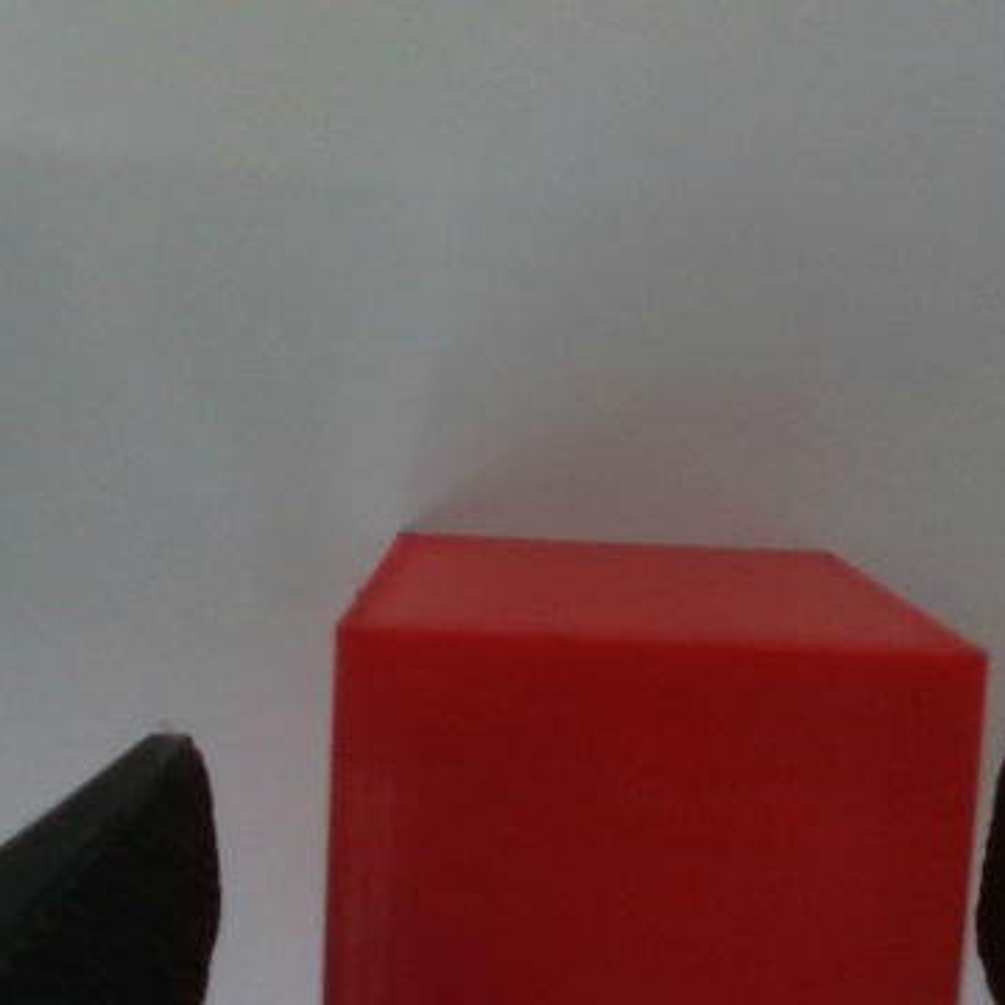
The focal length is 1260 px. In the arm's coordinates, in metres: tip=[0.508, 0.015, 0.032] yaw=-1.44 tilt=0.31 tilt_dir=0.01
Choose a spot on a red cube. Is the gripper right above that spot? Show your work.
Red cube: pixel (649, 769)
Going straight down, the gripper lands at: (589, 849)
Gap right in the picture ≈ 0.002 m
Gap up in the picture ≈ 0.015 m
Picture right, in the arm's axes = (cos(yaw), sin(yaw)) = (cos(-1.44), sin(-1.44)) = (0.130, -0.991)
Picture up, in the arm's axes = (-sin(yaw), cos(yaw)) = (0.991, 0.130)
Move = gap right × picture right + gap up × picture up = 0.002 × (0.130, -0.991) + 0.015 × (0.991, 0.130) = (0.015, 0.000) m
Target = tip + move = (0.508, 0.015) + (0.015, 0.000) = (0.523, 0.015) m
Distance to move = √(0.015² + 0.000²) = 0.015 m
Lined up (within 0.02 m)? 0.015 < 0.02, so yes
